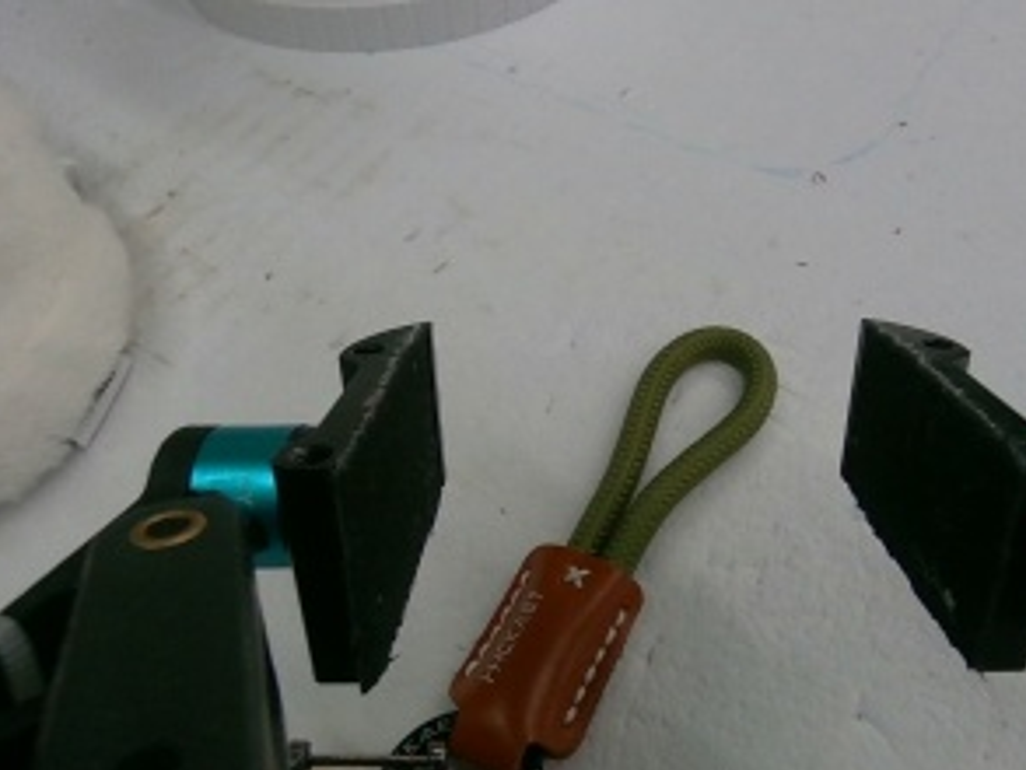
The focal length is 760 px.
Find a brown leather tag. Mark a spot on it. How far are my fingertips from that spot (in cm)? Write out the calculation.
Where the fingertips would meet: pixel (643, 463), depth: about 11.2 cm
Brown leather tag: pixel (530, 677), depth: about 12.2 cm
Forward = object depth - fingertip depth = 12.2 - 11.2 = 1.0 cm
Right of the fingertips: about -1.7 cm
Down from the fingertips: about 3.5 cm
Total distance = sqrt(forward^2 + right^2 + down^2) = sqrt(1.0^2 + (-1.7)^2 + 3.5^2) = 4.0 cm
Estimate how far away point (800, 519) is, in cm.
15.1
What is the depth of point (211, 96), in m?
0.240
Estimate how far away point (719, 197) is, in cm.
20.4
